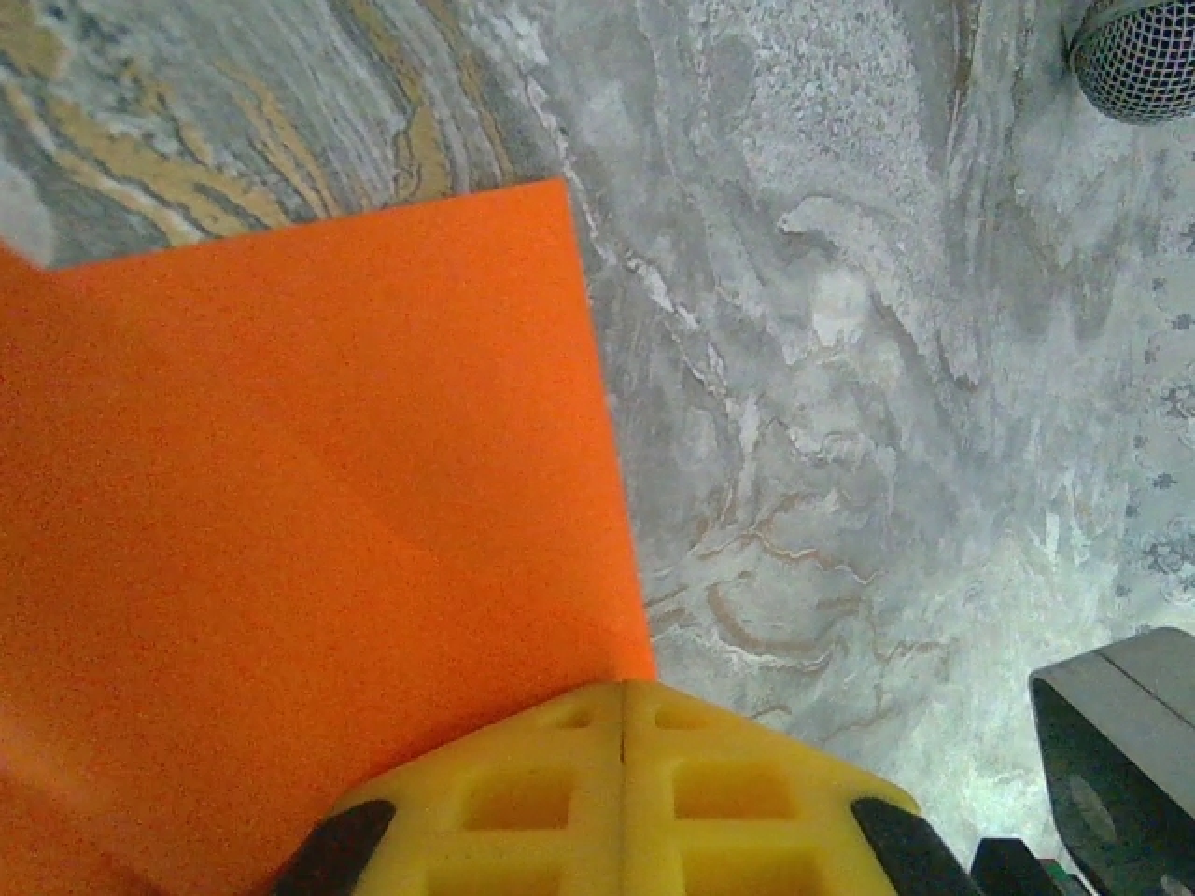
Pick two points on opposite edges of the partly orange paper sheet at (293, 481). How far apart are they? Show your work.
True size ≈ 4.9 cm
Edges: (260, 236), (336, 795)
Size in the image = √((336 − 260)² + (795 − 236)²) = 564 px
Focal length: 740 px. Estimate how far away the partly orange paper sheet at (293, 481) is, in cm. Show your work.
Distance = focal length × true size / size in the image = 740 × 4.9 / 564 = 6.4 cm
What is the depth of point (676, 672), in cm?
11.2
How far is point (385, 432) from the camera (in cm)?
6.6
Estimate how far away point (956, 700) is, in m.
0.23
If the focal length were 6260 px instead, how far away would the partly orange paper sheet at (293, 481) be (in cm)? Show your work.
Distance = focal length × true size / size in the image = 6260 × 4.9 / 564 = 54.4 cm
